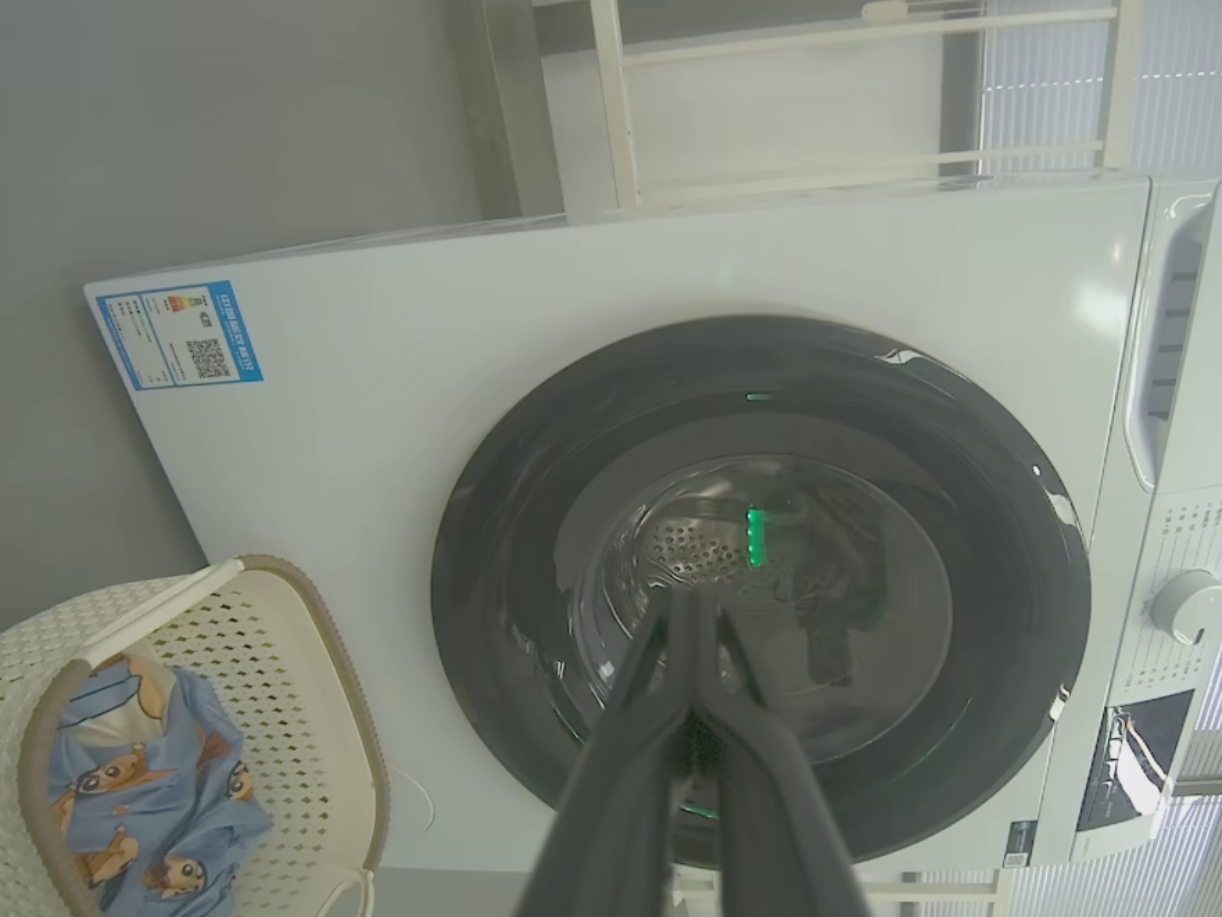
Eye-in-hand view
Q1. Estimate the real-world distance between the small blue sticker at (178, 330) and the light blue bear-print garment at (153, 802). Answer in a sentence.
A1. Taking depth into account, the small blue sticker at (178, 330) and the light blue bear-print garment at (153, 802) are 30.1 cm apart.

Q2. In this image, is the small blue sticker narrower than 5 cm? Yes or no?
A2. No.

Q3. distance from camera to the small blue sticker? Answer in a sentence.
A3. The camera is separated from the small blue sticker by 44.4 cm.

